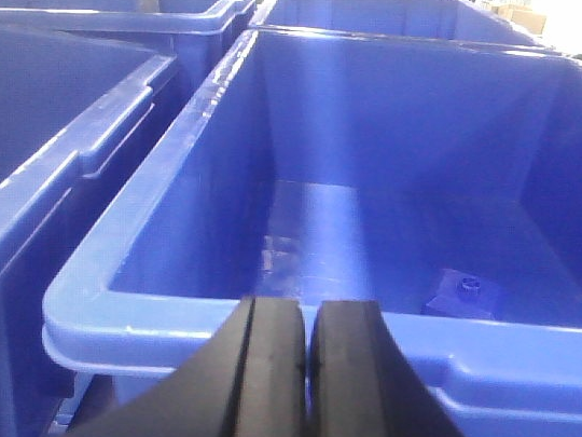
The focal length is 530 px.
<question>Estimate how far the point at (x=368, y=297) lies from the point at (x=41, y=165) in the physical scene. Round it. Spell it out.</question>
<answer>Twenty-nine centimetres</answer>
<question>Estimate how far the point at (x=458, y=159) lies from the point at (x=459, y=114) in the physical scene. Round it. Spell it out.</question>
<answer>Five centimetres</answer>
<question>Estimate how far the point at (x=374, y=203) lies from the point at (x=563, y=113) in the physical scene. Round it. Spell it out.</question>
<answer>Twenty-one centimetres</answer>
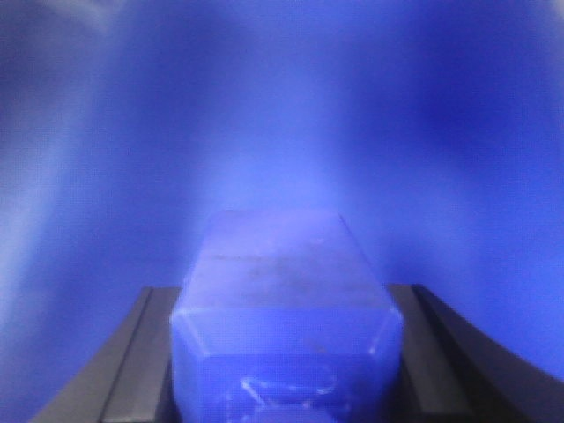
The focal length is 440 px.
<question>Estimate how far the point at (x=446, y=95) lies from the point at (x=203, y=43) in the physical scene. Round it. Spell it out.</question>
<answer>Twenty-eight centimetres</answer>
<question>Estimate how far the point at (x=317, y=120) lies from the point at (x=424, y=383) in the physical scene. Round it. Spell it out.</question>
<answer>Forty-two centimetres</answer>
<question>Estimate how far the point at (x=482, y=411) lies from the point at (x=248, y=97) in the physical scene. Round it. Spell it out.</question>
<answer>Forty-five centimetres</answer>
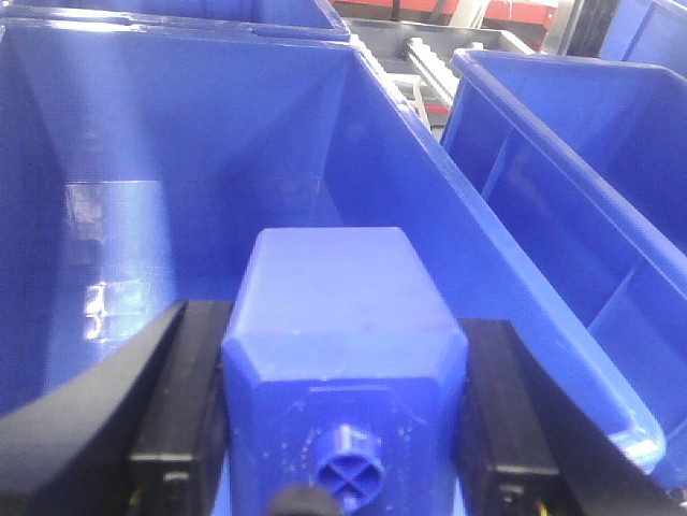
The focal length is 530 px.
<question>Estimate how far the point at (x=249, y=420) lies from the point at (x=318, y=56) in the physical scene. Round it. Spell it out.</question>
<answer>Fifty-two centimetres</answer>
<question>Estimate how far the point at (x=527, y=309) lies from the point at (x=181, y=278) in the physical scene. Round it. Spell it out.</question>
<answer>Thirty-one centimetres</answer>
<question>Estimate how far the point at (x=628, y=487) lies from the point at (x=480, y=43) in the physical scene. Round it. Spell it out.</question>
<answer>One hundred twenty-six centimetres</answer>
